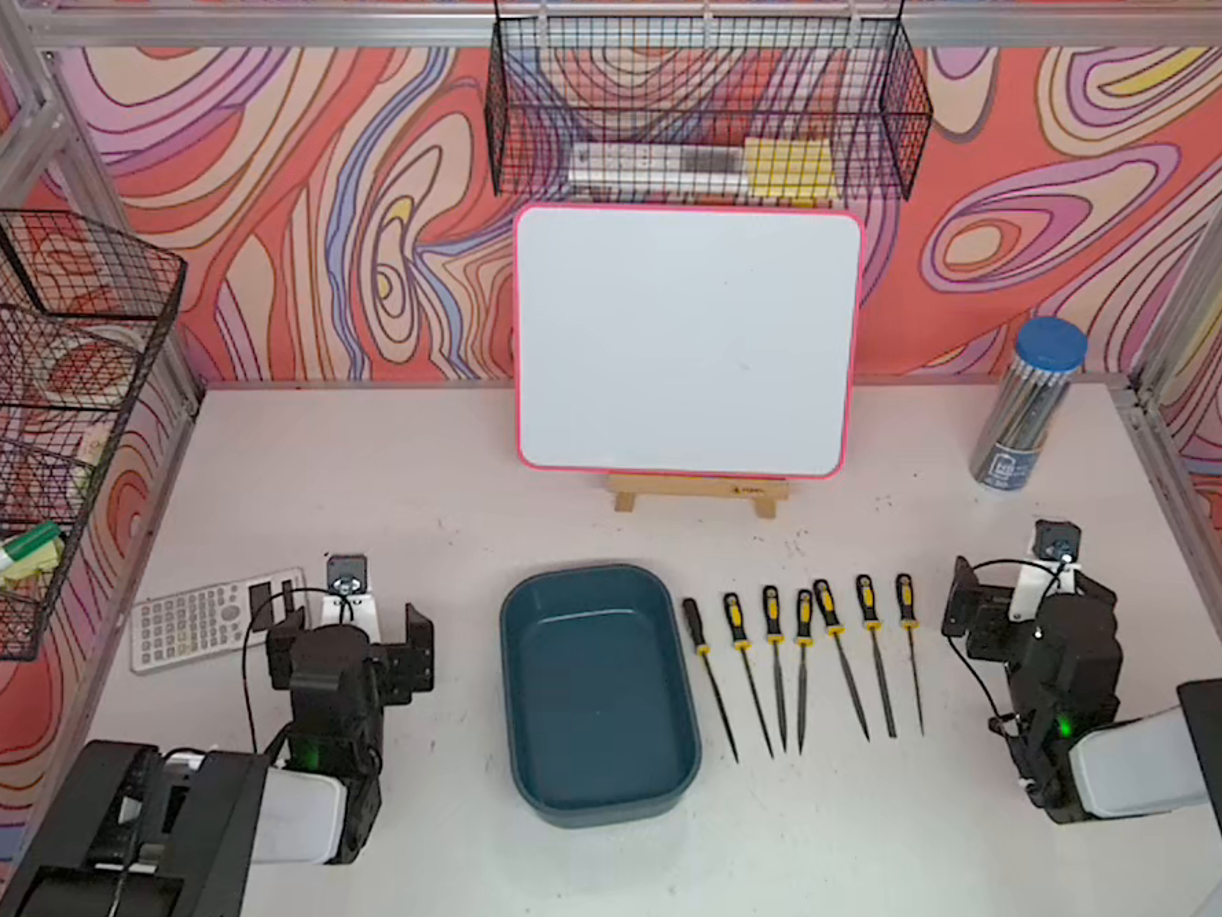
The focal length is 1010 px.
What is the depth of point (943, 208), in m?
1.089
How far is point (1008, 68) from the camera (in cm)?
97.0
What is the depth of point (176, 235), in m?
1.091
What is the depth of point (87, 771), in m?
0.504
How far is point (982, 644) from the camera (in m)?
0.885
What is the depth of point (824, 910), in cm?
84.2
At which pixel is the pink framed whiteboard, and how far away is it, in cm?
(650, 338), 102.6 cm
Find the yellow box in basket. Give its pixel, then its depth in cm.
(780, 171), 83.5 cm
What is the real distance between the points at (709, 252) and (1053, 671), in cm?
50.1
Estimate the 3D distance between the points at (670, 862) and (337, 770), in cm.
30.5
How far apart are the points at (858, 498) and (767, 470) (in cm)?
12.8
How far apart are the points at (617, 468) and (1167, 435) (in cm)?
69.4
